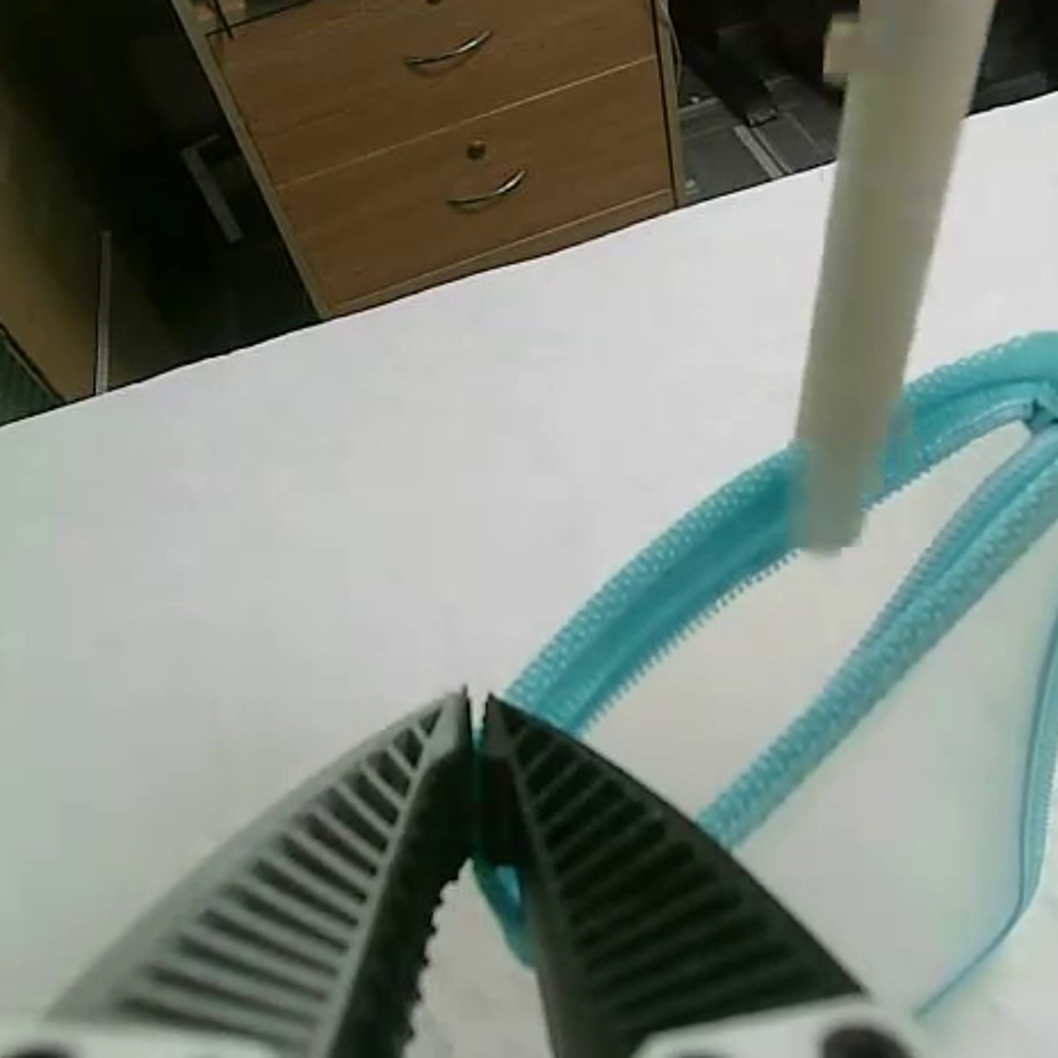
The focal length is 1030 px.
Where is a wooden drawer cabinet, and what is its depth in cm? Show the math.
Position in the image: (454, 137)
Edges: (246, 141), (658, 16)
Span in pixels = √((658 − 246)² + (141 − 16)²) = 431 px
Physical span ≈ 63.8 cm
Distance = focal length × physical span / span in pixels = 1030 × 63.8 / 431 = 152.5 cm
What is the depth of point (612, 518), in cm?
49.8
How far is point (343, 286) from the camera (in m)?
1.749
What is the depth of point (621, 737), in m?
0.418
